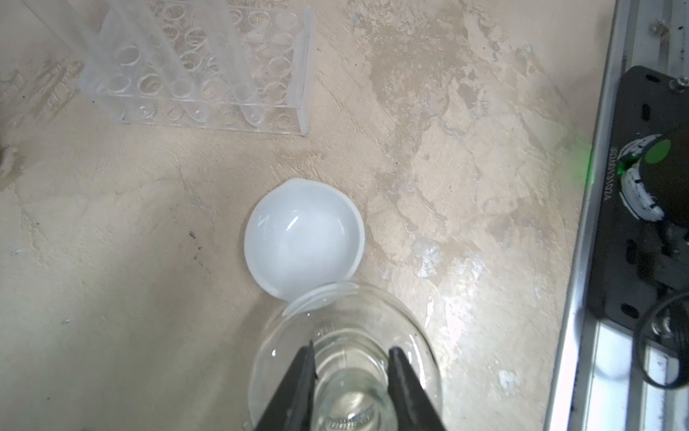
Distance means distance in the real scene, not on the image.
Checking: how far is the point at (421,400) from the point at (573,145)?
22.4 cm

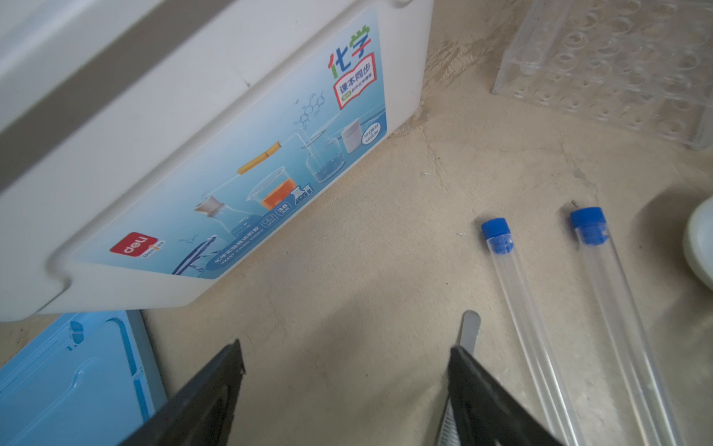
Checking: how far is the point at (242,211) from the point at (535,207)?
20.1 cm

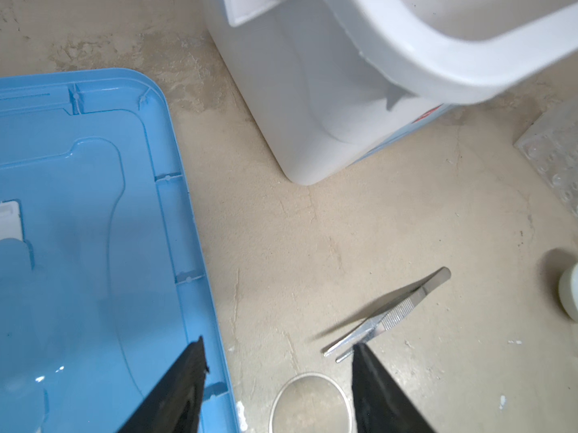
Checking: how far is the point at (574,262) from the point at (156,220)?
41.5 cm

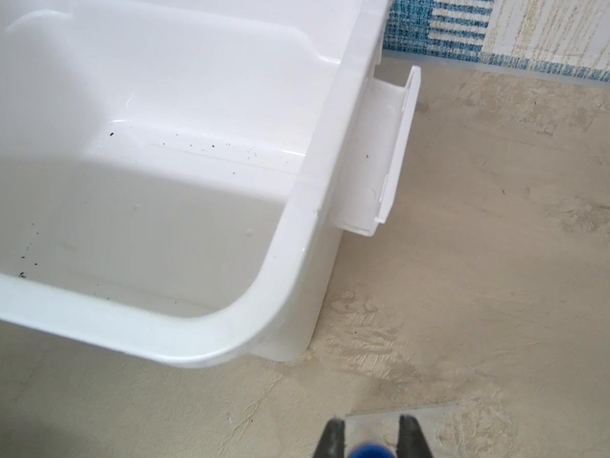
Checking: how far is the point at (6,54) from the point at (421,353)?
39.8 cm

